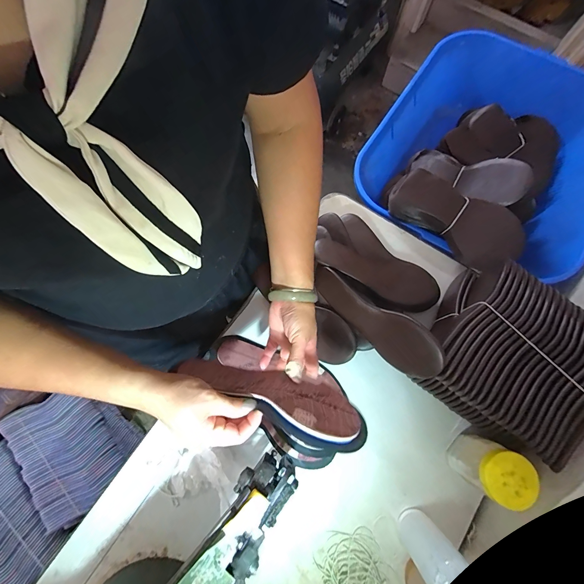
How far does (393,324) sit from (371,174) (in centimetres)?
52.7

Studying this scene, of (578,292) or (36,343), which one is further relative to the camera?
(578,292)

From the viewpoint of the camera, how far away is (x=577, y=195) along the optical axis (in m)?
0.704

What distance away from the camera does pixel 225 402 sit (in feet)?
1.077

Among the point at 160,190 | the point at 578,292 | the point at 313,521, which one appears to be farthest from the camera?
the point at 578,292

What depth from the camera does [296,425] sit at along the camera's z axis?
1.044ft

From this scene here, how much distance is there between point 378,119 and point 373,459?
1.744 m

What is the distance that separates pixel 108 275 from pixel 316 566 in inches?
20.86

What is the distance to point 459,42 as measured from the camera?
0.820m

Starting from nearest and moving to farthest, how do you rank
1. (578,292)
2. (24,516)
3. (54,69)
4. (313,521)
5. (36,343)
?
(54,69)
(36,343)
(313,521)
(578,292)
(24,516)

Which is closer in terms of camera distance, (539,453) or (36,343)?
(36,343)

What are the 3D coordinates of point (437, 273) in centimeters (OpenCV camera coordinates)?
(29.4, -3.8, 59.4)

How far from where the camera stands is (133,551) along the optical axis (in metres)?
0.473

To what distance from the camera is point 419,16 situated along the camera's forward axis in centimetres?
151.5

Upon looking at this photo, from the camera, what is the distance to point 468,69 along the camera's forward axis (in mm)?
823

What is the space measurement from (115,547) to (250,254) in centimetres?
51.9

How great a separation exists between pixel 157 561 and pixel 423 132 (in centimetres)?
115.7

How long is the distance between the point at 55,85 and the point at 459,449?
61.2cm

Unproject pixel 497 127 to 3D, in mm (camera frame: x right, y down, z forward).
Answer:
(503, -402, 721)

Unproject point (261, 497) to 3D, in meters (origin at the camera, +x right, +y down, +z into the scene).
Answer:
(-0.034, 0.231, 0.331)

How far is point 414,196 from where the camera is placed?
1.896 ft

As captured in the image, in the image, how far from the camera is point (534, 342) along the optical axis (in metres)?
0.400
